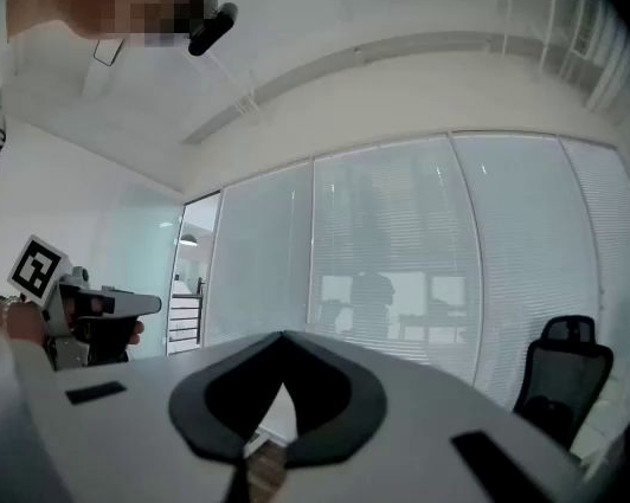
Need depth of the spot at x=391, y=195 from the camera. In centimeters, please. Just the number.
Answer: 120.6
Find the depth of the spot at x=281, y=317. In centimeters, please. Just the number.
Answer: 133.2
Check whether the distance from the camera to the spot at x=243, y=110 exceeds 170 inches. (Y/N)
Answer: N
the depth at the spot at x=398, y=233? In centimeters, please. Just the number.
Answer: 114.8
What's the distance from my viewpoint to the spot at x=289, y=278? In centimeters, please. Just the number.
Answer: 137.4
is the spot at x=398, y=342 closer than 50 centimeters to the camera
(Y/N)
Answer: N
